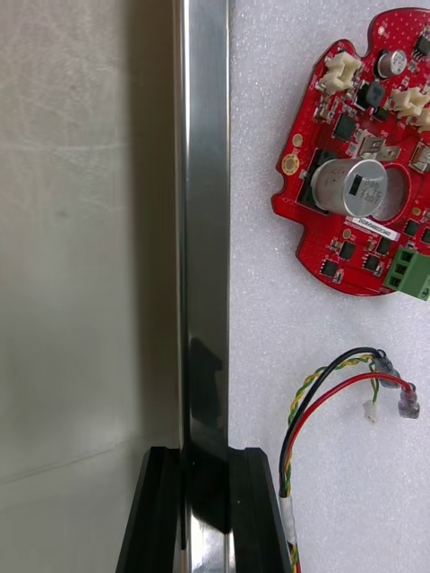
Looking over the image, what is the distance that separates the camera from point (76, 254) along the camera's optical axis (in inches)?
4.15

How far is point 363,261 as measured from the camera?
0.157 m

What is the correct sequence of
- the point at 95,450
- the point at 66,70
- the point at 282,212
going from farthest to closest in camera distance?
the point at 282,212
the point at 95,450
the point at 66,70

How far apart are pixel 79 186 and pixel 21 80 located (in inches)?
1.18

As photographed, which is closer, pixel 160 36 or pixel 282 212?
pixel 160 36

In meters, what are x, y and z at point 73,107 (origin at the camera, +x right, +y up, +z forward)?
(-0.038, 0.050, 0.099)

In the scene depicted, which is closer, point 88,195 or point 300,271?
point 88,195

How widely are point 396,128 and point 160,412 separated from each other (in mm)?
148

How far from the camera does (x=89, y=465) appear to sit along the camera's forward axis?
11.7 centimetres

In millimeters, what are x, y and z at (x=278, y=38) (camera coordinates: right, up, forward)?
(25, 89, 126)

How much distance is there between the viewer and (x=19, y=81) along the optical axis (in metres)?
0.092

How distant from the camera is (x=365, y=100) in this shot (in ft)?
0.456

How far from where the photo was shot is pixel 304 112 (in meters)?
0.134

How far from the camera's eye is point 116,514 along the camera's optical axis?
0.124 meters

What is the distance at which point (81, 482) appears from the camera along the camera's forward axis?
11.7cm

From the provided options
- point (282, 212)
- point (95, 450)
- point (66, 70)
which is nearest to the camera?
point (66, 70)

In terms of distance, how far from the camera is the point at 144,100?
4.20 inches

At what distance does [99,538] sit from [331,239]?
0.143 metres

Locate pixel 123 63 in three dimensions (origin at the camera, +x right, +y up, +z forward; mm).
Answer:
(-25, 65, 102)

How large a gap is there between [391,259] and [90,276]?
13.1 centimetres

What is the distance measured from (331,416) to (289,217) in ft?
0.332

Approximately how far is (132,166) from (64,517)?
117 millimetres

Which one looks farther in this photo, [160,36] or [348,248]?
[348,248]
